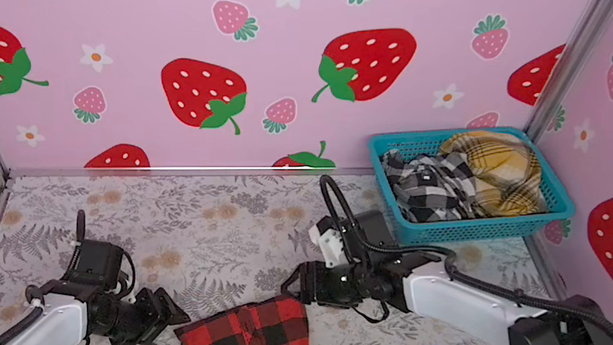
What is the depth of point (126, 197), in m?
1.194
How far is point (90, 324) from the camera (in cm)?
66.4
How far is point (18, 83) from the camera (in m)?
1.087
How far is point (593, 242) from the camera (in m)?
1.002
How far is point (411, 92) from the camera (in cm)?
111.6
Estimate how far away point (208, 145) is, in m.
1.216
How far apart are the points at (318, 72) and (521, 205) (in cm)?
47.6
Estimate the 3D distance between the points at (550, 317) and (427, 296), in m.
0.141
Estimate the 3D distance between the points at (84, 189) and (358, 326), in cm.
65.5
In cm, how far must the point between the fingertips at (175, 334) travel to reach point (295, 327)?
20.9
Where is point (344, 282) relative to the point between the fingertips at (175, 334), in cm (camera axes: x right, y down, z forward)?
26.5, -9.5, -8.4
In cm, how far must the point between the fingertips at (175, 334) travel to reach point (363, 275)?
32.6
